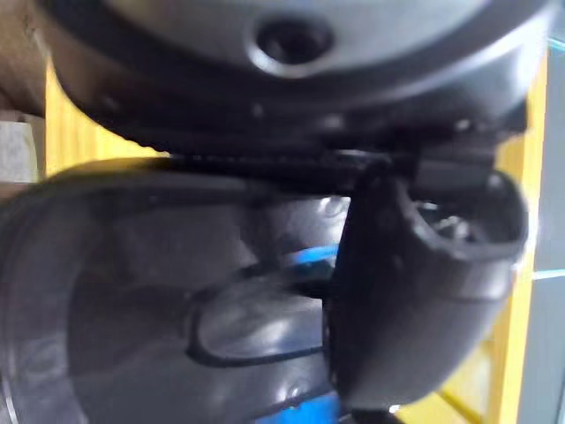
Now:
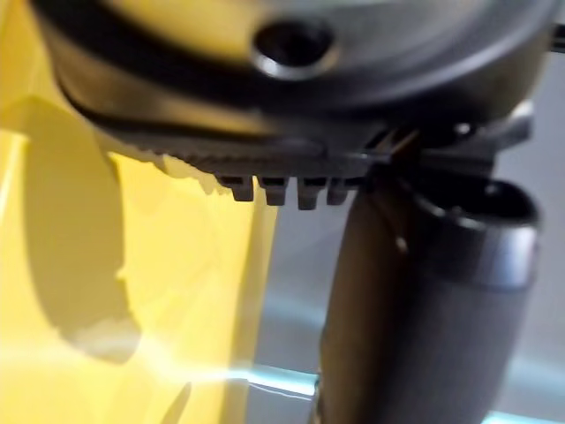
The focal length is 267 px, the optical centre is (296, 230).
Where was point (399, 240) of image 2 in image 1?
on the gripper
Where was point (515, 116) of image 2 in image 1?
moved
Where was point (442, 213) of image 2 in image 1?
on the gripper
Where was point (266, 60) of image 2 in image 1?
moved
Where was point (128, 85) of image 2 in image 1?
on the gripper
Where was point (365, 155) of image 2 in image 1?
on the gripper
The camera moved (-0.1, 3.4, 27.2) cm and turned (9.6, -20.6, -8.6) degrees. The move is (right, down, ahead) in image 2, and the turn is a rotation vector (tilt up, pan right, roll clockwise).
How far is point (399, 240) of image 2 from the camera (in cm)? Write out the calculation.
In image 1: it moves with the camera, so can't triangulate
Depth by eye ≈ 4.9 cm
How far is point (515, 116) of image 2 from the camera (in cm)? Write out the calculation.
In image 1: it moved, so can't triangulate
Depth by eye ≈ 4.8 cm
